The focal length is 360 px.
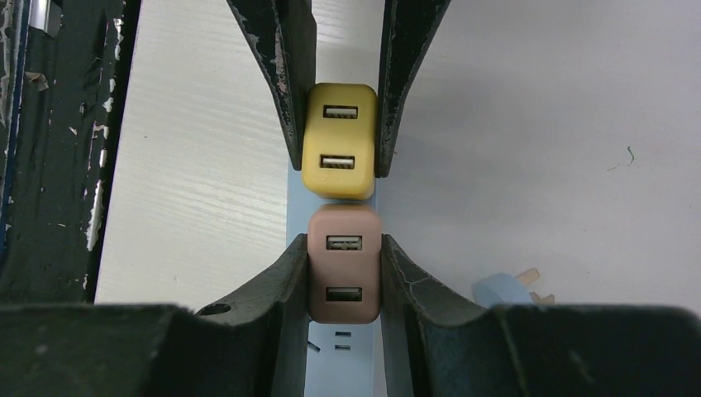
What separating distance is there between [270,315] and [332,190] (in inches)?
2.51

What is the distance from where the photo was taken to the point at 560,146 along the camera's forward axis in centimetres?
20.9

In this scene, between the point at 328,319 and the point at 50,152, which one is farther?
the point at 50,152

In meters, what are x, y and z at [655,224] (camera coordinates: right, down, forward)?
(0.182, 0.015, 0.210)

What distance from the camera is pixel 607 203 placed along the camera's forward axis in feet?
0.691

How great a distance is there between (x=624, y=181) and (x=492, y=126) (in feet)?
0.276

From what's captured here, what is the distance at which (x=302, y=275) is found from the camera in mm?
98

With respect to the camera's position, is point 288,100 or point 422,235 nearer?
point 288,100

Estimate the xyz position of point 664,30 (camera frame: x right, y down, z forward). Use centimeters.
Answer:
(17.8, -9.5, 20.0)

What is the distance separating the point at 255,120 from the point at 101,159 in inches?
4.11

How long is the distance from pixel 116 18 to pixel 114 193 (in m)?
0.109

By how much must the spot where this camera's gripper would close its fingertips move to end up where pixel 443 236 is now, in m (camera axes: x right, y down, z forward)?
(0.060, 0.005, 0.069)

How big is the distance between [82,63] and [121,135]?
0.164 feet

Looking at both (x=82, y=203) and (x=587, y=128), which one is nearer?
(x=587, y=128)

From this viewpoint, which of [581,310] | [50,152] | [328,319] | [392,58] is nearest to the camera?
[581,310]

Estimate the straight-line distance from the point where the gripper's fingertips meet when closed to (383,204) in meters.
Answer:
0.074

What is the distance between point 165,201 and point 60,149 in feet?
0.250

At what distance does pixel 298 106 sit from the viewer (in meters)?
0.120

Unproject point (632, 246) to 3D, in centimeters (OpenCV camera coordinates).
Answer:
(17.0, 2.8, 21.2)

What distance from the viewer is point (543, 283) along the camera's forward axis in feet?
0.713

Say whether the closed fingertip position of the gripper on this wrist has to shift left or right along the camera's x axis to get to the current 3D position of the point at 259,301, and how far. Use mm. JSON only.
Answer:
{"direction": "left", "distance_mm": 18}

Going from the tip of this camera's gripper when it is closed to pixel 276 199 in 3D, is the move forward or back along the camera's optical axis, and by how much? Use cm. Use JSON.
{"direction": "forward", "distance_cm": 7.3}

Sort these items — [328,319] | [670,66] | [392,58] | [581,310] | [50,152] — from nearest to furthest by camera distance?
1. [581,310]
2. [392,58]
3. [328,319]
4. [670,66]
5. [50,152]

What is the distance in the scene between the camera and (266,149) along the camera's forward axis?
220 mm

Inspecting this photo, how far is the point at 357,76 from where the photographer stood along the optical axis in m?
0.213

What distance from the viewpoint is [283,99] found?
11.6cm

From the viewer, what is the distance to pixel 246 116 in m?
0.219
